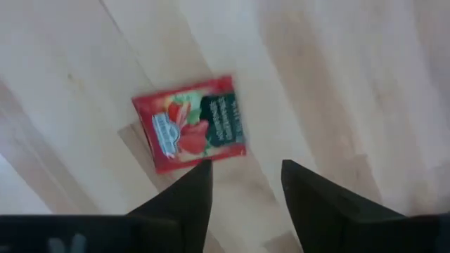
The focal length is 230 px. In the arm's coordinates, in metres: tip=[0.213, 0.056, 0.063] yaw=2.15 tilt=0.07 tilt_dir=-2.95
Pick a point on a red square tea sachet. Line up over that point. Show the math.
Red square tea sachet: pixel (190, 117)
Going straight down, the gripper lands at: (236, 125)
Gap right in the image: about -0.035 m
Gap up in the image: about 0.007 m
Image right, in the arm's axes = (cos(yaw), sin(yaw)) = (cos(2.15), sin(2.15)) = (-0.547, 0.837)
Image up, in the arm's axes = (-sin(yaw), cos(yaw)) = (-0.837, -0.547)
Move = gap right * image right + gap up * image up = -0.035 * (-0.547, 0.837) + 0.007 * (-0.837, -0.547) = (0.013, -0.033) m
New position = tip + move = (0.213, 0.056) + (0.013, -0.033) = (0.226, 0.023) m
Length of the move = sqrt(0.013^2 + (-0.033)^2) = 0.035 m
Already lined up (within 0.02 m)? 0.035 >= 0.02, so no
